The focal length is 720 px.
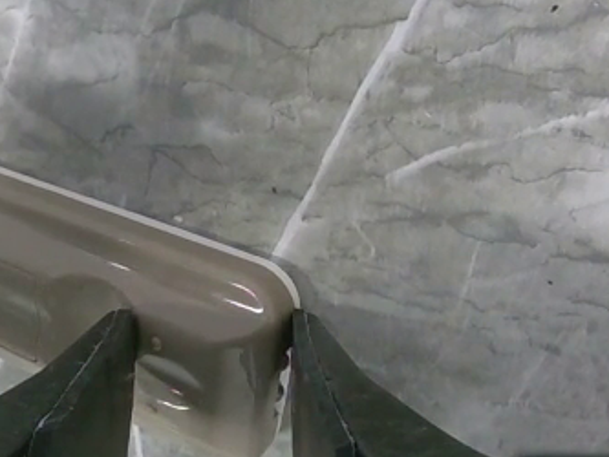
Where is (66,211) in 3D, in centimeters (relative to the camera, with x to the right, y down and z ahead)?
(-5.3, -0.4, 15.7)

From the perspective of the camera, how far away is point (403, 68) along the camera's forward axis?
0.422 ft

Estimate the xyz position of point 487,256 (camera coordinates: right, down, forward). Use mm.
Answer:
(33, 5, 134)

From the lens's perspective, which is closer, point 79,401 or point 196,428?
point 79,401

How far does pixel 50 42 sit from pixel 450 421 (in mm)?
119

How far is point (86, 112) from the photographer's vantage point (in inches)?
6.32

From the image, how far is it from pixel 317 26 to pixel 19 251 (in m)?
0.08

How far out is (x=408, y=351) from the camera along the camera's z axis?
14.7 centimetres

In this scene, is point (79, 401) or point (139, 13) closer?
point (79, 401)

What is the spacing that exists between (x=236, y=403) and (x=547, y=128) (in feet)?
0.26

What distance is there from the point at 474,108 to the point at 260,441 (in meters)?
0.08

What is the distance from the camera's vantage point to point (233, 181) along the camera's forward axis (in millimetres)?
151

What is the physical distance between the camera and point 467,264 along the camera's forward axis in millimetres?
136

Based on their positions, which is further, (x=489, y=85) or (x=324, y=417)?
(x=489, y=85)

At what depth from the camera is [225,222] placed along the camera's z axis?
0.508 feet

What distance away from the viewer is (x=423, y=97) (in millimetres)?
129

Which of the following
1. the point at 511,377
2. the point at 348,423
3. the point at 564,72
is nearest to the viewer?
the point at 348,423

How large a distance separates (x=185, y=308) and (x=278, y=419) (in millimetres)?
36

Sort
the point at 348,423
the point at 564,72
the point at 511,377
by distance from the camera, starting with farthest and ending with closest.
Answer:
the point at 511,377
the point at 564,72
the point at 348,423

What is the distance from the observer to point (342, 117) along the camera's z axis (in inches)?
5.36

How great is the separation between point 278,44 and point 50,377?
74 mm

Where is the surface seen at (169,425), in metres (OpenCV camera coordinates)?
(-0.031, 0.044, 0.160)

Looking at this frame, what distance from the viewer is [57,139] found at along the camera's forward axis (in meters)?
0.17
